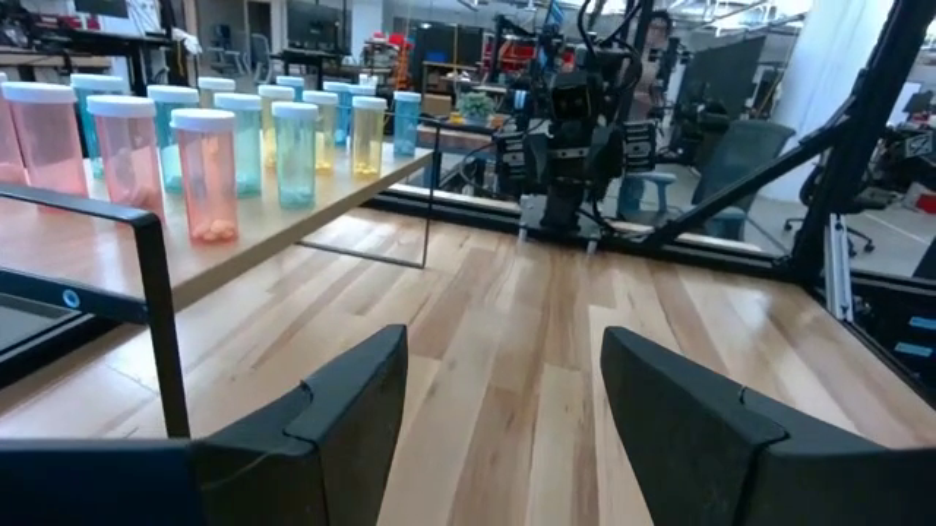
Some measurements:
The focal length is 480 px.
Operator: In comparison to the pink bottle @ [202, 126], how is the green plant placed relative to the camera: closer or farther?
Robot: farther
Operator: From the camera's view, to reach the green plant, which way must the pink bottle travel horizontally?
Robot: right
